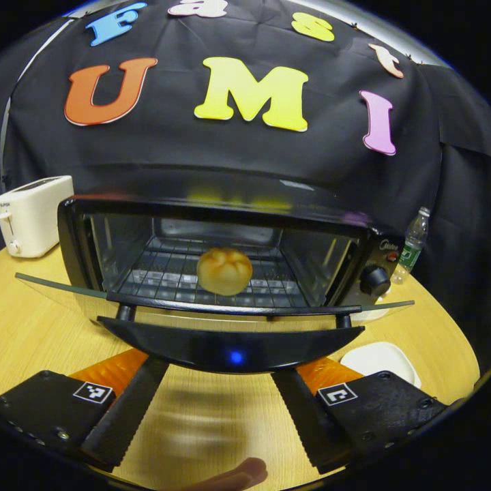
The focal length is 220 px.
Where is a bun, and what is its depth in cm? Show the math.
Position in the image: (223, 263)
Edge pixels: (197, 271), (251, 271)
Size in pixels = 251 - 197 = 54 px
True size ~ 6.3 cm
Depth = focal length * true size / size in pixels = 220 * 6.3 / 54 = 25.7 cm
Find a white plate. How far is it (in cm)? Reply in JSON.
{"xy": [378, 356], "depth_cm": 20.6}
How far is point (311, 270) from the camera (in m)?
0.255
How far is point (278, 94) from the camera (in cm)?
45.2
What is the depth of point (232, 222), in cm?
14.6
